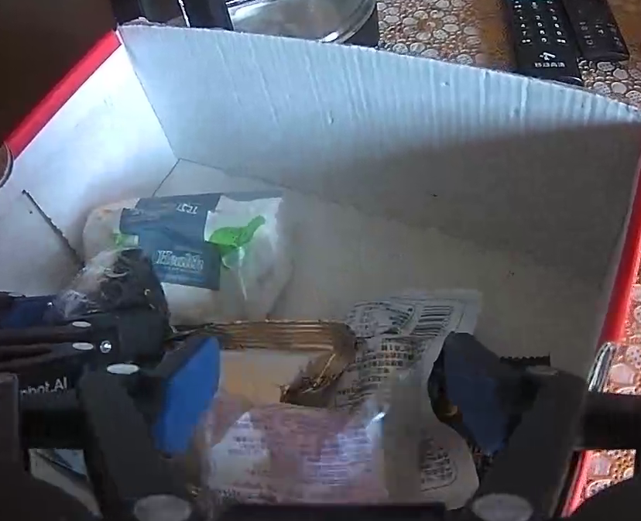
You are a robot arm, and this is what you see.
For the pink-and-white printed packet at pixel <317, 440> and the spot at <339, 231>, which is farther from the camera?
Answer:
spot at <339, 231>
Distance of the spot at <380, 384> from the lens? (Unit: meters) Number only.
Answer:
0.229
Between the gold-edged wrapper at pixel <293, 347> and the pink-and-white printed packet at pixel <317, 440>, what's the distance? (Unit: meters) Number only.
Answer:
0.067
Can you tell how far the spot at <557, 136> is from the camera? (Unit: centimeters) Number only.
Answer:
21.2
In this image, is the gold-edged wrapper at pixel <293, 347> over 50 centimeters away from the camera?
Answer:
no
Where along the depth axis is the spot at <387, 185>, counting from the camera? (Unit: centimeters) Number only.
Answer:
29.3
